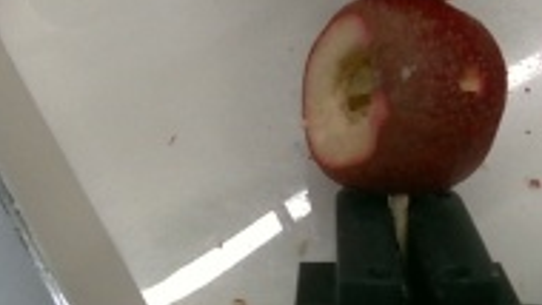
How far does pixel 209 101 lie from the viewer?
0.400ft

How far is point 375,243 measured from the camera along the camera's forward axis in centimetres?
8.2

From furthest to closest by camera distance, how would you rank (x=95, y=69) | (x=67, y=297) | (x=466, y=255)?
1. (x=95, y=69)
2. (x=67, y=297)
3. (x=466, y=255)

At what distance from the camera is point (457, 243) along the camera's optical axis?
79 millimetres

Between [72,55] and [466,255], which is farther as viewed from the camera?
[72,55]

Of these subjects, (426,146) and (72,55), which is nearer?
(426,146)

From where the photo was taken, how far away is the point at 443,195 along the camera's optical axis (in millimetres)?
90

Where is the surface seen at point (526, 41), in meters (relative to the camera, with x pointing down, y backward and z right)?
(-0.022, -0.122, 0.052)

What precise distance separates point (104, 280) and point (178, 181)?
0.022 meters

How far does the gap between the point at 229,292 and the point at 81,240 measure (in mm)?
27

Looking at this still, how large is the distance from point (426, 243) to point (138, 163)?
0.061 metres

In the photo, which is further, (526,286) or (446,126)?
(526,286)

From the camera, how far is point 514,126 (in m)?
0.117

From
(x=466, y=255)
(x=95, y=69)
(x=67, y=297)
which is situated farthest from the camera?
(x=95, y=69)

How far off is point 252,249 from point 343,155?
33 mm

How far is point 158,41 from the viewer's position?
0.127 meters

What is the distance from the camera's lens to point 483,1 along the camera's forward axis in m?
0.125

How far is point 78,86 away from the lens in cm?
12.5

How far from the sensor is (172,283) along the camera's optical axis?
0.112 meters

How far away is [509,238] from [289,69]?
53 mm

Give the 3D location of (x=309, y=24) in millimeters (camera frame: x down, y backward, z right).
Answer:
(-25, -126, 8)

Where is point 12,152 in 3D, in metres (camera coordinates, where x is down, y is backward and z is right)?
(0.000, -0.109, -0.043)

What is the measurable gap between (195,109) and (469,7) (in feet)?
0.193
